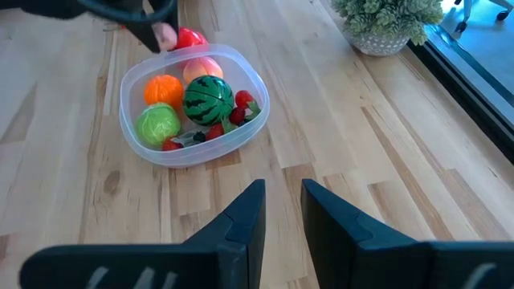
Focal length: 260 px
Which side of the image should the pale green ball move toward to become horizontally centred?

Right

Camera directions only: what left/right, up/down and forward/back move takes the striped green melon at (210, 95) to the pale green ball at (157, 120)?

Left 60 mm, down 27 mm, forward 4 mm

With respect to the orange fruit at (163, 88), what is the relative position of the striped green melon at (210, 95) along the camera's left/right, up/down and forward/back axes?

Right 64 mm, down 15 mm, back 32 mm

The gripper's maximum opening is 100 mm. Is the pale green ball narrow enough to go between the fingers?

Yes

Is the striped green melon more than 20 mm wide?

Yes

